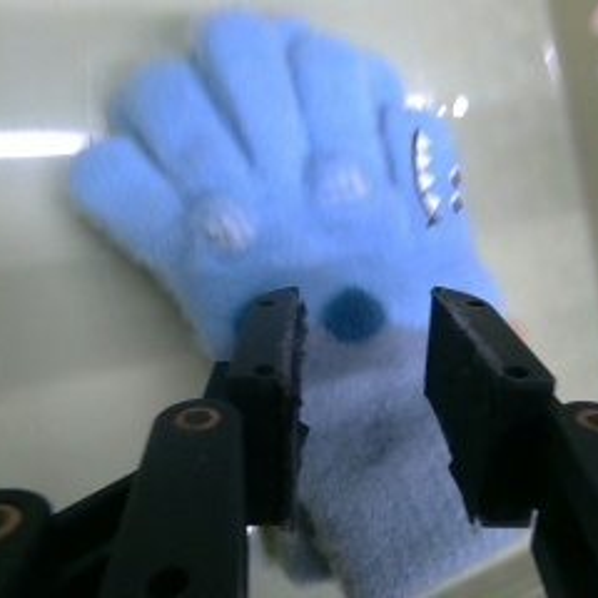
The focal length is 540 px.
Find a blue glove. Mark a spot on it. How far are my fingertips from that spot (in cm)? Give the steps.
Where the fingertips would meet: pixel (365, 335), depth: about 11.4 cm
Blue glove: pixel (315, 213), depth: about 12.0 cm
Ahead = object depth - fingertip depth = 12.0 - 11.4 = 0.6 cm
Right of the fingertips: about -1.0 cm
Down from the fingertips: about -2.7 cm
Straight-line distance = sqrt(ahead^2 + right^2 + down^2) = sqrt(0.6^2 + (-1.0)^2 + (-2.7)^2) = 2.9 cm
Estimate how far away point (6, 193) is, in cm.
12.0
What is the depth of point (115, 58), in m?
0.130
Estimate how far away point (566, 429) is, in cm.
6.6
